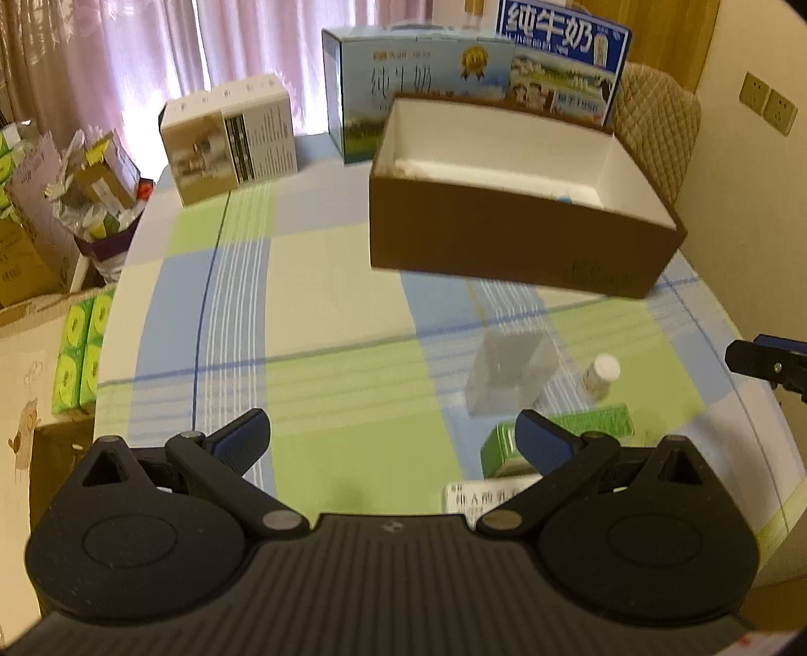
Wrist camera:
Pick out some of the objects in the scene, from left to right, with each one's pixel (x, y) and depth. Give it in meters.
green box: [88, 393]; 0.484 m
green box: [102, 305]; 0.598 m
cardboard box: [108, 176]; 0.730 m
cardboard box: [226, 137]; 0.434 m
pink curtain: [242, 39]; 1.011 m
cardboard box: [364, 67]; 0.426 m
cardboard box: [471, 187]; 0.317 m
green box: [500, 456]; 0.244 m
clear plastic container: [509, 372]; 0.256 m
cardboard box: [570, 61]; 0.476 m
small white bottle: [604, 370]; 0.292 m
beige quilted chair: [658, 119]; 0.652 m

